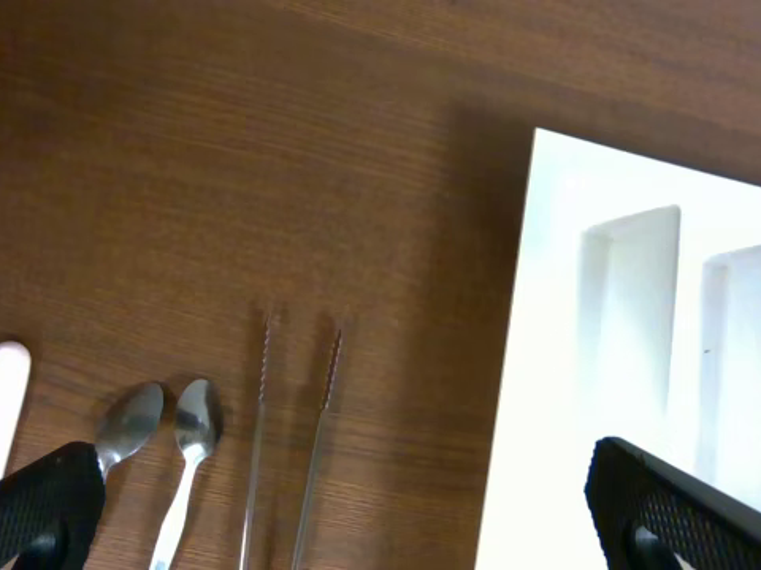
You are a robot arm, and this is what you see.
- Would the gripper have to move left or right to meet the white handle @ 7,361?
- Going by the photo, left.
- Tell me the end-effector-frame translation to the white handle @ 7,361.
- It's 181 mm left, 83 mm down and 154 mm forward.
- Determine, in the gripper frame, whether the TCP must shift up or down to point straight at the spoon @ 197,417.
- In the gripper frame, pointing straight at the spoon @ 197,417 requires the gripper to move down.
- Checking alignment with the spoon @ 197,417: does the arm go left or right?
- Going by the photo, left.
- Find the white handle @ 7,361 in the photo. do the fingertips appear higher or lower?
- The fingertips are lower in the photo.
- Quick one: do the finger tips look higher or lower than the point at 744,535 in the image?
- In the image, the finger tips appear higher than the point at 744,535.
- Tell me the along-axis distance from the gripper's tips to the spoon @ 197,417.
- The spoon @ 197,417: 146 mm.
